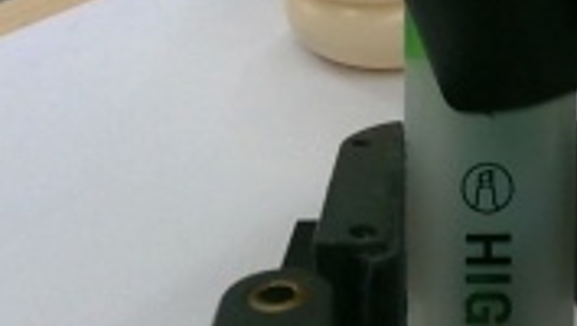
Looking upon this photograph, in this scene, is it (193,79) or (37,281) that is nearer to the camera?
(37,281)

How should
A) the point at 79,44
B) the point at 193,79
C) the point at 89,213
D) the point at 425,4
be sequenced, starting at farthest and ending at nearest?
the point at 79,44, the point at 193,79, the point at 89,213, the point at 425,4

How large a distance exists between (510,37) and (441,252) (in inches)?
1.05

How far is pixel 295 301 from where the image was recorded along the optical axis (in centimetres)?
6.7

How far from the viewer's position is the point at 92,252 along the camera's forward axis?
0.850 feet

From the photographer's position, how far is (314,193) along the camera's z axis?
25.8 centimetres

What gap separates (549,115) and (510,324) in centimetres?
2.5

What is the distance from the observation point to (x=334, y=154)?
27.2 cm

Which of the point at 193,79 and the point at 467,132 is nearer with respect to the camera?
the point at 467,132

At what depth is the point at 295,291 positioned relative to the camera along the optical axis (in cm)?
6.9

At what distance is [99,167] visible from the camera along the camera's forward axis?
11.63 inches

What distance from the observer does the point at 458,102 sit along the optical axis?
3.22 inches

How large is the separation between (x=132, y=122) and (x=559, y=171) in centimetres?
25.5

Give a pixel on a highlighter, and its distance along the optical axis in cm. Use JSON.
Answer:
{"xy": [490, 281], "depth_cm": 8.1}

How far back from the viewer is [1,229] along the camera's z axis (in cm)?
27.8

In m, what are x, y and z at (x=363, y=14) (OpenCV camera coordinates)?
(0.031, -0.061, 0.287)

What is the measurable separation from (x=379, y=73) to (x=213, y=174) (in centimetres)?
8.6

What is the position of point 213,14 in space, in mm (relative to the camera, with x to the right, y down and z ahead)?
(-37, -78, 381)
